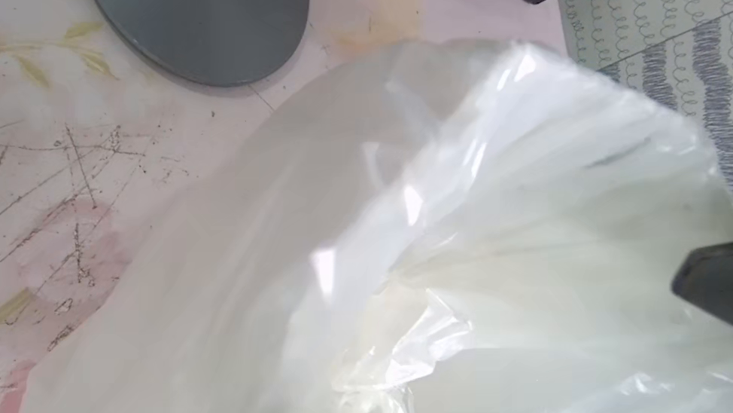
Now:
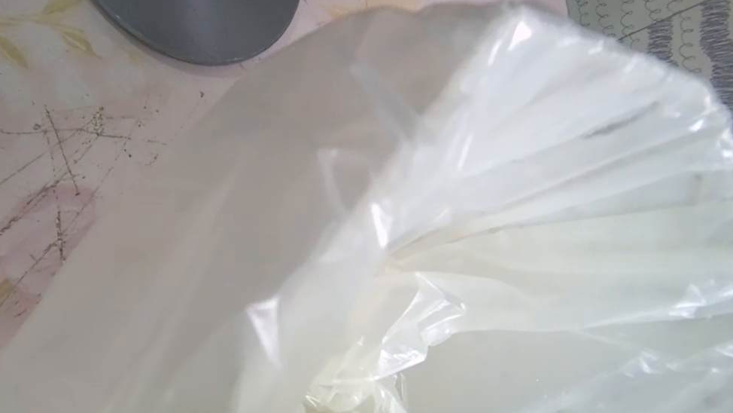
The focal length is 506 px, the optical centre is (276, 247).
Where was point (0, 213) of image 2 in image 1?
[22, 225]
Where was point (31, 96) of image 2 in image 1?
[53, 114]
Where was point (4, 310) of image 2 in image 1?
[24, 317]
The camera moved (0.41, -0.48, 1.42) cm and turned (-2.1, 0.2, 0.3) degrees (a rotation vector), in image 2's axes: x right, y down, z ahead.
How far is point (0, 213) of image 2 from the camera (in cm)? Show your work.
Match in image 1: (22, 225)
Lens distortion: small
With the camera's turn undone = (22, 225) rotated by (2.1, -0.2, -0.3) degrees = (19, 208)
Disparity in x = 19 - 0 = 19 px
Pixels from centre = 19 - 276 = -257 px
Depth = (focal length · move right - pixels from centre · move ahead) / disparity = (506 · 0.41 - (-257) · 1.42) / 19 = (207.46 - (-364.94)) / 19 = 572.4 / 19 = 30.1 cm
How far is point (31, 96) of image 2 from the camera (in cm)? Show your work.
Match in image 1: (53, 114)
Lens distortion: small, but non-square pixels can throw off triangulation
Depth by eye ≈ 32.2 cm
